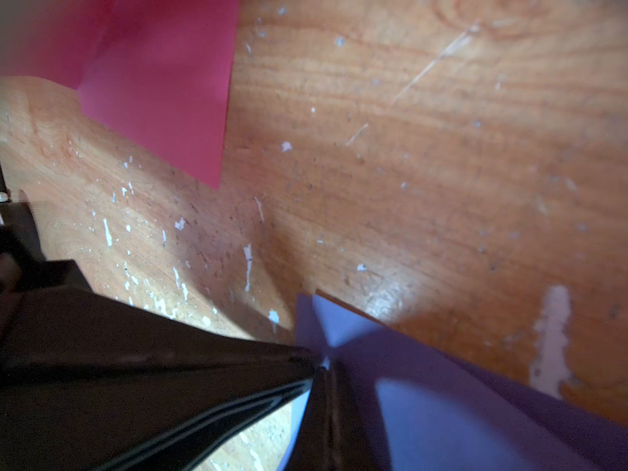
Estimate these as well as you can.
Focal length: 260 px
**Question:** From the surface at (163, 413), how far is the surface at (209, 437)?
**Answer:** It comes to 31 mm.

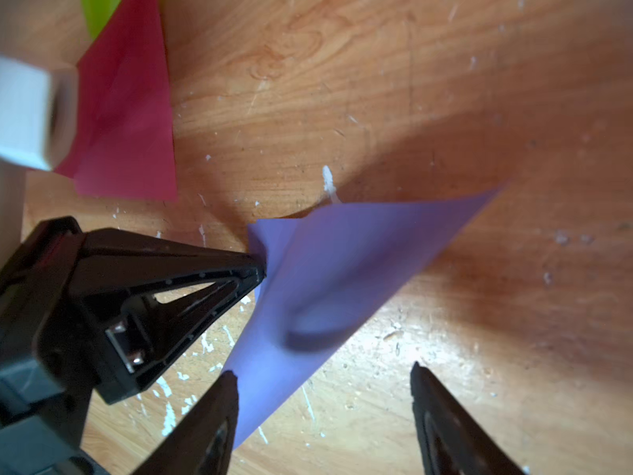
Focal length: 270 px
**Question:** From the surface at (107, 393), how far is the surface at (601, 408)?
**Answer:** It comes to 207 mm.

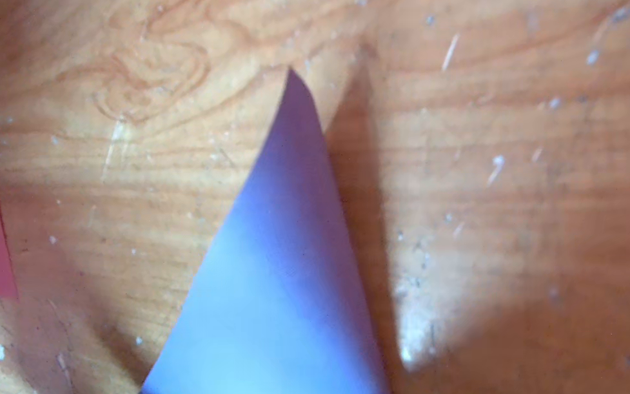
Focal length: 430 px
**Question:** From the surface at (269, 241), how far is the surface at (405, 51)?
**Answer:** It comes to 49 mm.

